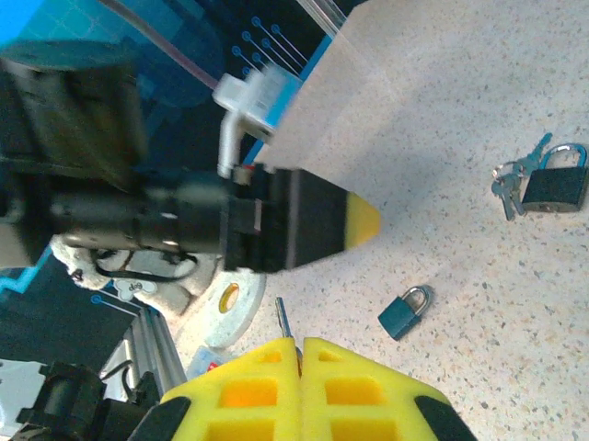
- d_depth(the spot at pixel <565, 344>, the spot at pixel <250, 390>) (centimeters): 11.9
- camera-to-spot at pixel <179, 235> distance (centimeters): 21.9
- the spot at pixel <323, 222> depth from viewpoint (centimeters): 20.8
- distance the spot at pixel <250, 390> to the spot at pixel <51, 185> (centimeters): 19.8
